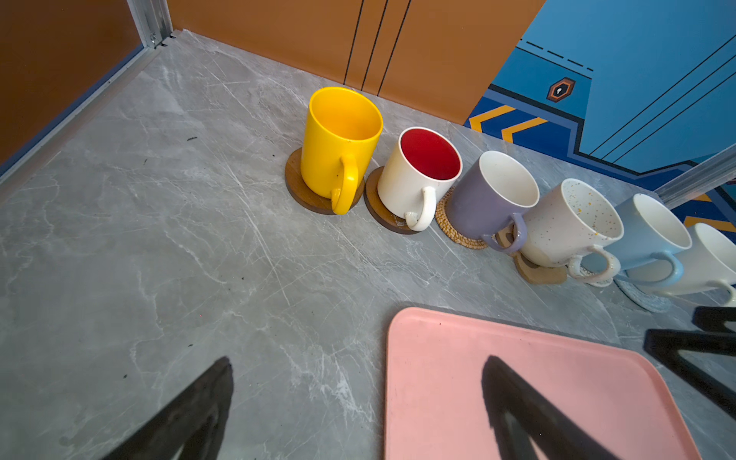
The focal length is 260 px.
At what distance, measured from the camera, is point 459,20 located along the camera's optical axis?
0.434 m

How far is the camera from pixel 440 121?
0.536m

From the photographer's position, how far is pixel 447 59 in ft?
1.578

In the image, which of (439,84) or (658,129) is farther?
(658,129)

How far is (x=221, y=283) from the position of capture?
25.7cm

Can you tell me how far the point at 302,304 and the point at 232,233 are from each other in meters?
0.107

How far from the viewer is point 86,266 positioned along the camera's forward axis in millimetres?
233

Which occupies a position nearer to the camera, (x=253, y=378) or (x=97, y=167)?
(x=253, y=378)

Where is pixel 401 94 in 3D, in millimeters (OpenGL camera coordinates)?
(89, 255, -538)

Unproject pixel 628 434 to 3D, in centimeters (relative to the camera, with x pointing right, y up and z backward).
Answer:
(30.6, -22.2, -29.4)

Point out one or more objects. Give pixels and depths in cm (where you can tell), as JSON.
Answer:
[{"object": "blue woven coaster", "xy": [649, 303], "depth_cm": 41.5}, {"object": "white cup", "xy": [708, 263]}]

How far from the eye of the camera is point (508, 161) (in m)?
0.359

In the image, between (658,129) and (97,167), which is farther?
(658,129)

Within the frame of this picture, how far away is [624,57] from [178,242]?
74.5 centimetres

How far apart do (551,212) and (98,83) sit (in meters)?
0.673

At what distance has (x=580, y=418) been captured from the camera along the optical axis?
28.7 centimetres

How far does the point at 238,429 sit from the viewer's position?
0.675 feet

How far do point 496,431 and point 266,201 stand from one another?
0.296m
